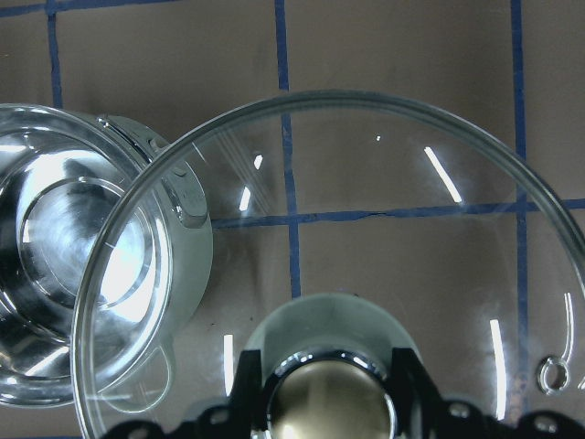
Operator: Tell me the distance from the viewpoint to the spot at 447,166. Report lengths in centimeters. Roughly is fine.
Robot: roughly 43cm
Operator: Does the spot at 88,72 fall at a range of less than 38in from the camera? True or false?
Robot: true
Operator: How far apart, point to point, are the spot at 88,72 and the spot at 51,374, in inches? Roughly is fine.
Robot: roughly 12in
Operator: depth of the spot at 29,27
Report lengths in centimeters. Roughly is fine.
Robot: roughly 44cm
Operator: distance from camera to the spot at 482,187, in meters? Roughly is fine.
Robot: roughly 0.43m
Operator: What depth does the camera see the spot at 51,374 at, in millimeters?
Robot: roughly 359mm
